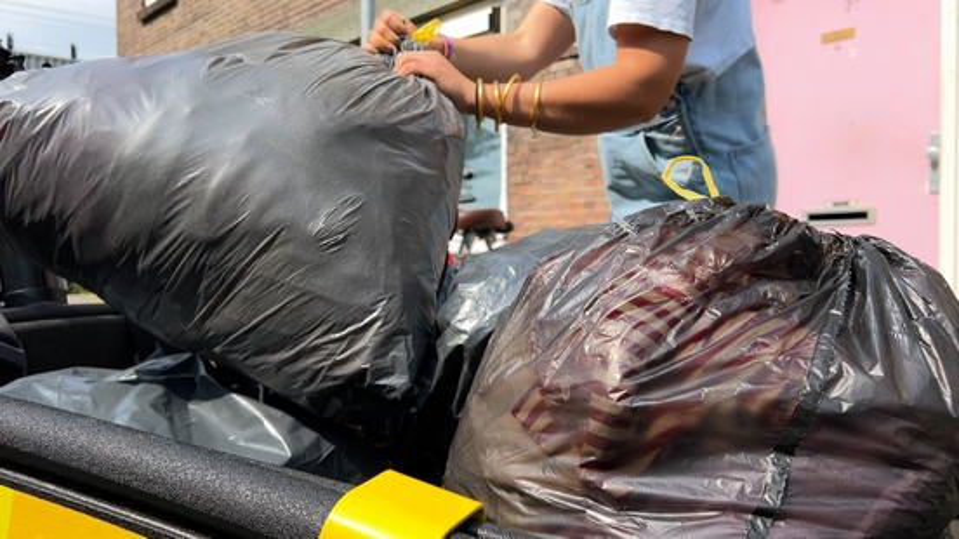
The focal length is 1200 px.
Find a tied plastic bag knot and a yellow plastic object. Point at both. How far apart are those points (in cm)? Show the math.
Tied plastic bag knot: at (412, 42), depth ≈ 147.7 cm
Yellow plastic object: at (683, 190), depth ≈ 132.1 cm
Offset in the image plane ≈ 36.2 cm
Depth offset = 147.7 − 132.1 = 15.6 cm
Straight-line distance = √(offset in the image plane² + depth offset²) = √(36.2² + 15.6²) = 39.4 cm
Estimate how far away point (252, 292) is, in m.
1.19
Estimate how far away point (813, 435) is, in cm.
95.8
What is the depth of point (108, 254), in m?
1.23
